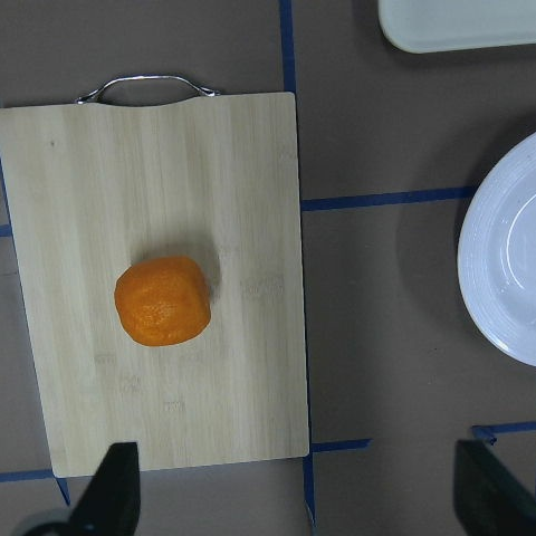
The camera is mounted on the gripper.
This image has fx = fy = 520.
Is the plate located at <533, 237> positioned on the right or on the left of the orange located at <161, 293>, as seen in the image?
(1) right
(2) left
(1)
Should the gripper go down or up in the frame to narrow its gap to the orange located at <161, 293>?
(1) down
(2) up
(2)
